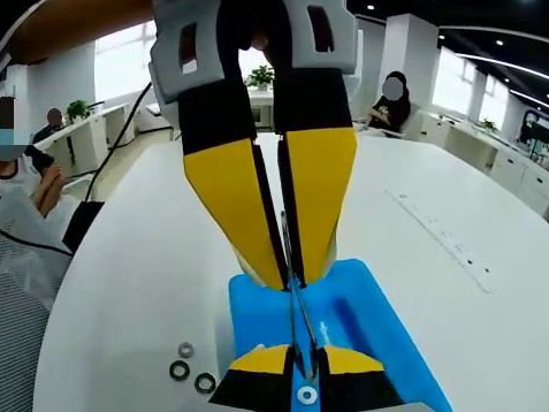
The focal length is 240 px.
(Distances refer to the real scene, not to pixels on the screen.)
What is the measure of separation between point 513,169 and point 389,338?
2.583 m

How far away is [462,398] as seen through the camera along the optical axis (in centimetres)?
11.5

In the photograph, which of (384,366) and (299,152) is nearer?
(299,152)

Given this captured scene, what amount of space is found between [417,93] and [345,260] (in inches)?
180.97

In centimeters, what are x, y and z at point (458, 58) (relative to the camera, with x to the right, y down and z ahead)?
(379.5, -351.5, 349.5)

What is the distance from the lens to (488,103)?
381.7 cm

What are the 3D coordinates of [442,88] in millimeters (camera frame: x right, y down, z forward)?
(3334, -2644, 3786)

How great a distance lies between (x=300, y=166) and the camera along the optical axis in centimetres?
6.8

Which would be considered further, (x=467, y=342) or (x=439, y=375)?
(x=467, y=342)

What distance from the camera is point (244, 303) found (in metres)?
0.192

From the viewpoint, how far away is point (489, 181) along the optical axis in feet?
2.024

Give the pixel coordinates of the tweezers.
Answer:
(296, 307)

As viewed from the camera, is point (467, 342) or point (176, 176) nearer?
point (467, 342)

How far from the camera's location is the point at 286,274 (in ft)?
0.242

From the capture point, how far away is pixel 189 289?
24.3 centimetres

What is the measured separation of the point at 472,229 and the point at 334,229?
1.475 ft

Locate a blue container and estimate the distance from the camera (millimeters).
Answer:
[376,349], 167 millimeters

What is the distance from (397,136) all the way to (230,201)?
2.396 m

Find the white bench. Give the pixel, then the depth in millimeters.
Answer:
[136,303], 222 millimeters

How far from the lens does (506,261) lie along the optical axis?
26.7 centimetres
